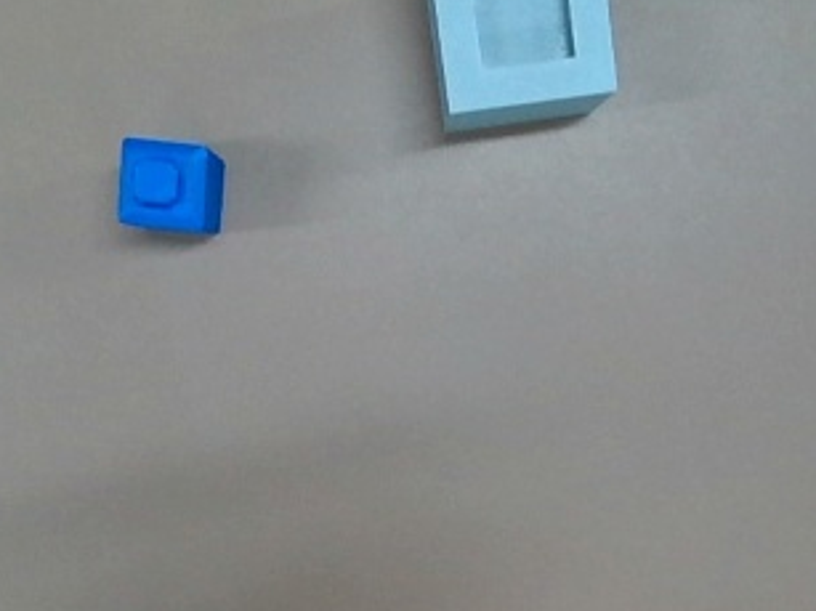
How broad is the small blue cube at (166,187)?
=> 5 cm
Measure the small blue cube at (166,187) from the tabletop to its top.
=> 7 cm
